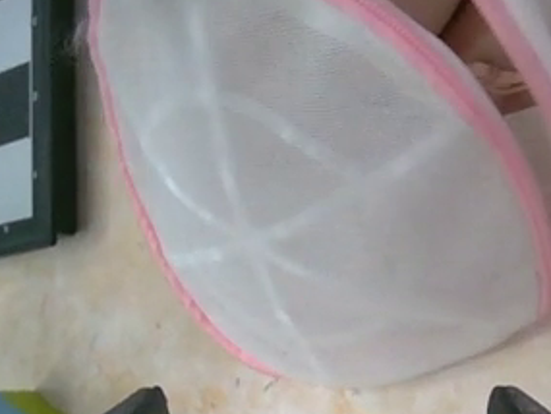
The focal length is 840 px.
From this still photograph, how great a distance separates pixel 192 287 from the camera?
276 millimetres

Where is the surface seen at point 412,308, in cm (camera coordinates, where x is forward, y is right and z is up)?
(22.4, 3.7, -2.8)

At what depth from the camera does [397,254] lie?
0.689 feet

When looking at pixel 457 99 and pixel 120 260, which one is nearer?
pixel 457 99

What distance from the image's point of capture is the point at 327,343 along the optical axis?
0.806 ft

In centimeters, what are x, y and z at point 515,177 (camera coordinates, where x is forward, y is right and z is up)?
(18.5, 5.4, 0.7)

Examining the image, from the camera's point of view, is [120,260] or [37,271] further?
[37,271]

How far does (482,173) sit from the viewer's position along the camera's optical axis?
0.188 metres

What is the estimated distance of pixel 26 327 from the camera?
399mm

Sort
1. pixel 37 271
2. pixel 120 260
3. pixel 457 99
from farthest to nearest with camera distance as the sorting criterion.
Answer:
pixel 37 271
pixel 120 260
pixel 457 99

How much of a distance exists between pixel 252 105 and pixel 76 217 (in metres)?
0.203

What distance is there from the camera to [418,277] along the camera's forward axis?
21.4cm

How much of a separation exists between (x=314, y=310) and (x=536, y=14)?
10.2 centimetres

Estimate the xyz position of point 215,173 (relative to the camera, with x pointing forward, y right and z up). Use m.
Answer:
(0.221, -0.015, 0.008)

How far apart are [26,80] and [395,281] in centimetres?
23.7

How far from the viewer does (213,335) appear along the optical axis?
0.329 m

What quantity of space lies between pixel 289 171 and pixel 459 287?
5.4 cm

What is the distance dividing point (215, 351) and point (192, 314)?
0.064 feet

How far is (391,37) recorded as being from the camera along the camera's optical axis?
0.578 ft

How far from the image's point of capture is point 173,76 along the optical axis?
0.216 m

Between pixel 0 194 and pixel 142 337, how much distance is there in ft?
0.321

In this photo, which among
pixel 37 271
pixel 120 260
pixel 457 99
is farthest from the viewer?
pixel 37 271
